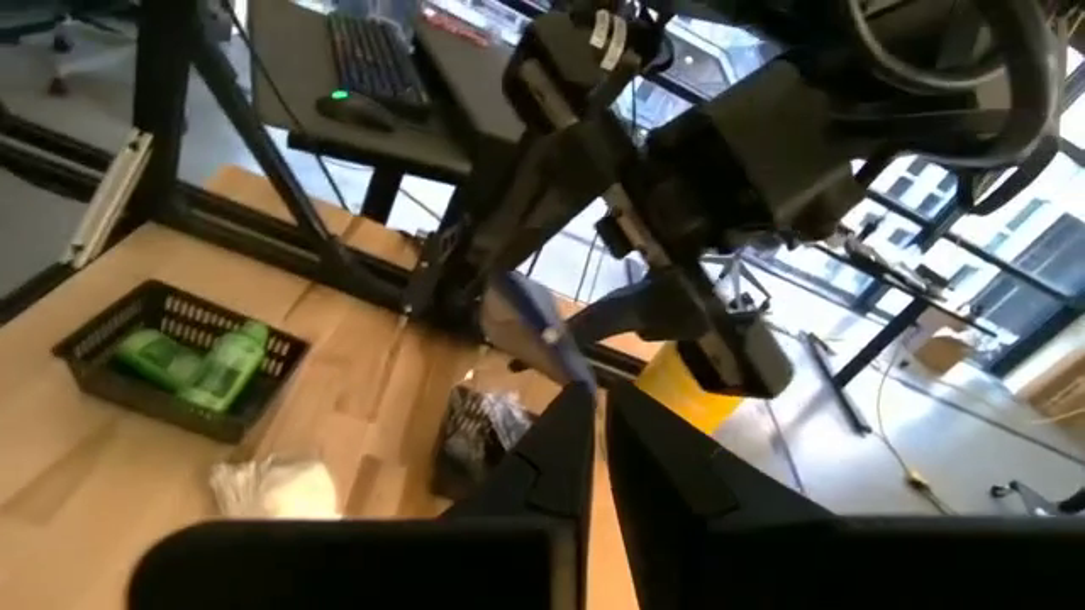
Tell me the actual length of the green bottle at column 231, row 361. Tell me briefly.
Roughly 88 millimetres at its longest.

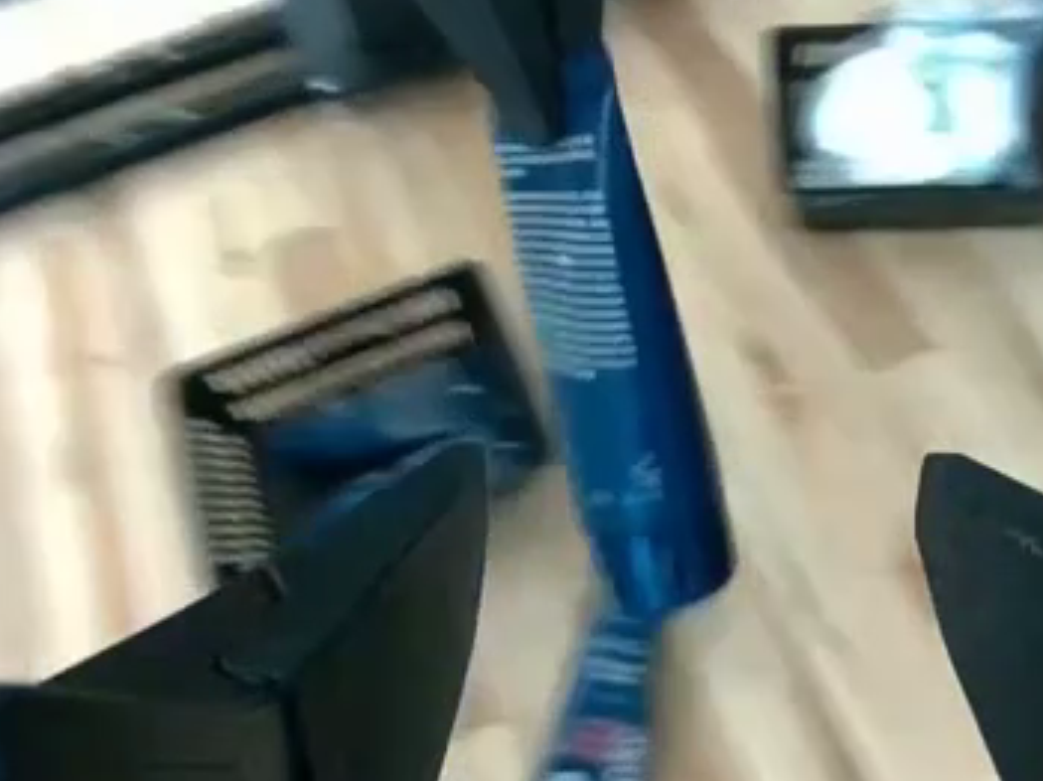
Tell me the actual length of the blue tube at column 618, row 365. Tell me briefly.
Roughly 91 millimetres at its longest.

